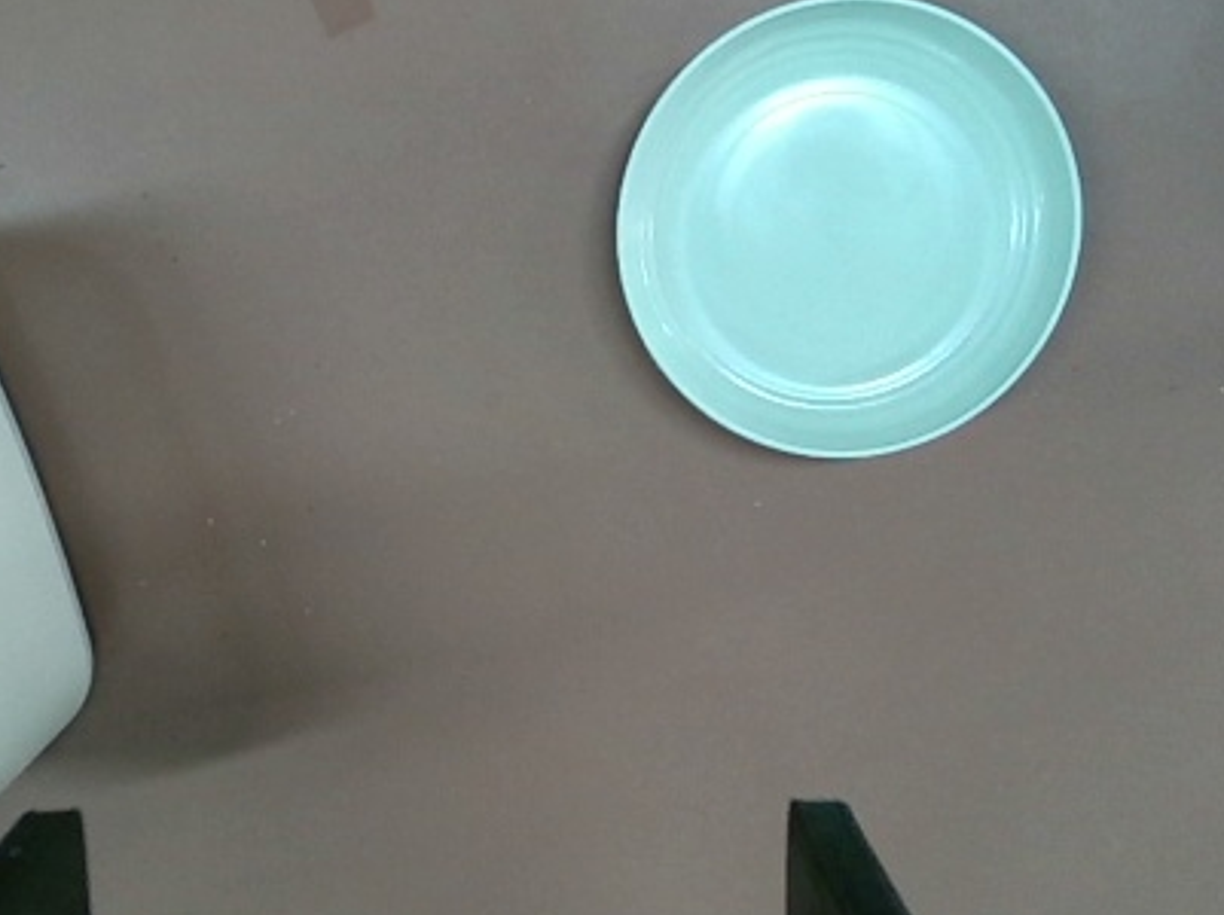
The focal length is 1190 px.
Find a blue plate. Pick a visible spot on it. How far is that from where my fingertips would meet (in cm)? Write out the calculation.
Where the fingertips would meet: pixel (445, 831), depth ~ 16.4 cm
Blue plate: pixel (853, 181), depth ~ 52.4 cm
Ahead = object depth - fingertip depth = 52.4 - 16.4 = 36.0 cm
Right of the fingertips ~ 15.8 cm
Down from the fingertips ~ -15.2 cm
Straight-line distance = sqrt(ahead**2 + right**2 + down**2) = sqrt(36.0**2 + 15.8**2 + (-15.2)**2) = 42.2 cm
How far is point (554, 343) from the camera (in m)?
0.548
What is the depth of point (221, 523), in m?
0.571
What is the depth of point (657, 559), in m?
0.563
